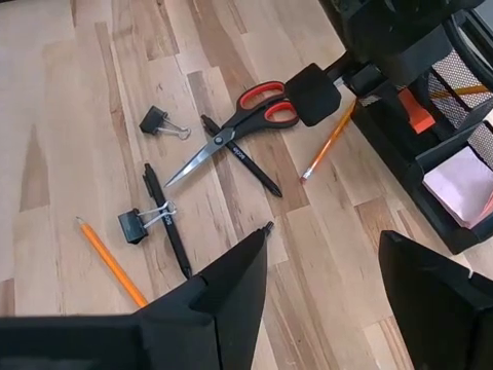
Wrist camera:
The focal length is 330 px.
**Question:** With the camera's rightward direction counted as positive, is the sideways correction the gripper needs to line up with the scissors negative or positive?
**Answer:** negative

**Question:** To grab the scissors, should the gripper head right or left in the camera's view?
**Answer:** left

